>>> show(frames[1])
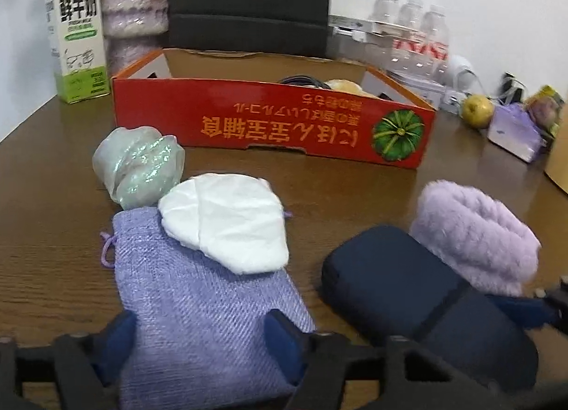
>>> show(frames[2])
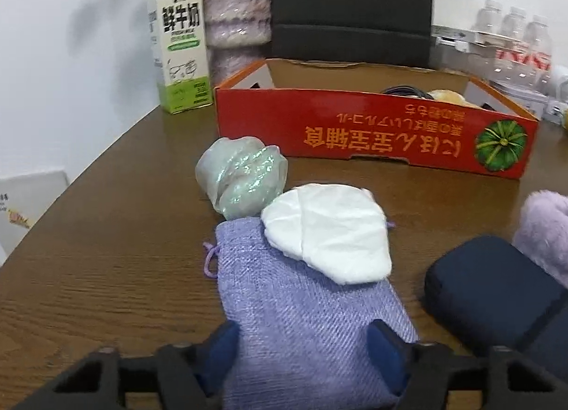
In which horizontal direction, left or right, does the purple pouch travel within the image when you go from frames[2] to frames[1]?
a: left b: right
a

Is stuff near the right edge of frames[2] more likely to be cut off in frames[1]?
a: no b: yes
a

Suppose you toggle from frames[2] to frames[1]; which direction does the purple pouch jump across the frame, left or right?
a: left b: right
a

